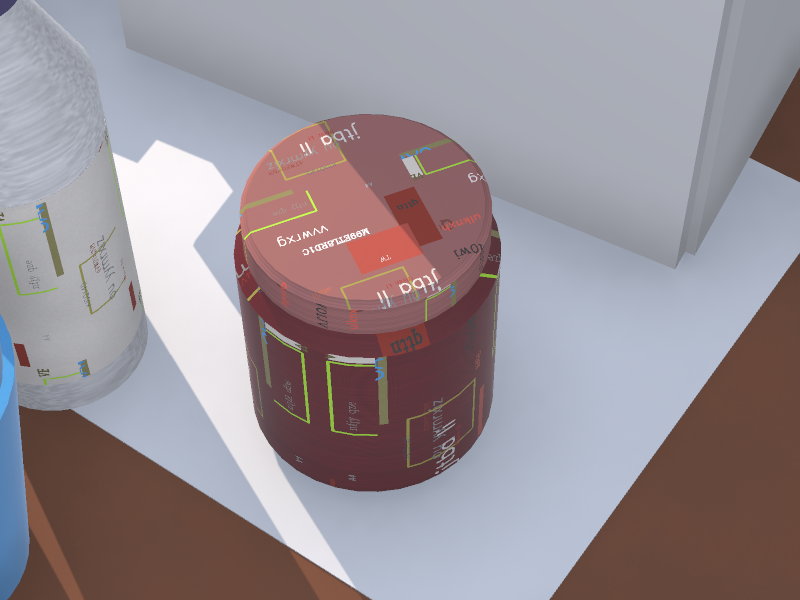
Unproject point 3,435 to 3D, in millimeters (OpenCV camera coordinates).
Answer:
(-104, 36, 480)

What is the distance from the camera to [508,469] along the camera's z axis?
57.1 centimetres

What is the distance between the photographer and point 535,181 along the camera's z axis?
2.029ft

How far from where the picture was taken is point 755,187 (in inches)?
25.09

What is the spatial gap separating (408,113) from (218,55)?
7.8cm

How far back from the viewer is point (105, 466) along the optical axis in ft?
1.881

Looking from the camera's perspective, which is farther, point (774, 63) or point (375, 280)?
point (774, 63)

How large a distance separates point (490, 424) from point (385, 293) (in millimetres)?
105

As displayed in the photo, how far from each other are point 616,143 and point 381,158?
100mm

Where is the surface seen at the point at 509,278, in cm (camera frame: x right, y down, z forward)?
(3.7, -0.7, 61.5)

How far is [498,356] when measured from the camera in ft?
1.955

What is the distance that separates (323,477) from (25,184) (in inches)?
5.17

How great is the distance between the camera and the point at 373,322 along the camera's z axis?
493 mm

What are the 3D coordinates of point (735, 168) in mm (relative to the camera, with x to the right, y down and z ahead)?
(115, -45, 627)

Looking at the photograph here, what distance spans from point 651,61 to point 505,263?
0.100 m

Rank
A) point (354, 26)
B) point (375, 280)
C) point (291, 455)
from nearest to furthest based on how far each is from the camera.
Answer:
point (375, 280) → point (291, 455) → point (354, 26)

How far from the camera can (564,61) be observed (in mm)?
567

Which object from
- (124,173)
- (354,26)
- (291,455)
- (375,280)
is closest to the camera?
(375,280)

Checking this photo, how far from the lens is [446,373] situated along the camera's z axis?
0.520 meters

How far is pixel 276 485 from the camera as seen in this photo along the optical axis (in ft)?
1.863

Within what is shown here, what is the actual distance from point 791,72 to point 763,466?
16.2cm

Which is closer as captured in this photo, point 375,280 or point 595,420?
point 375,280
